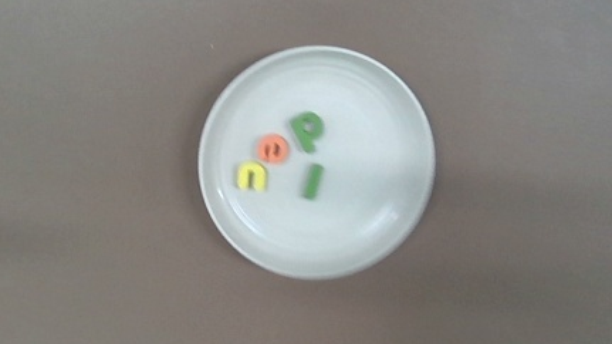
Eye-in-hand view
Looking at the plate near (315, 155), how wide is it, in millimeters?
197 millimeters or so.
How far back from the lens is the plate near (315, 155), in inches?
I'd say 18.9 inches.
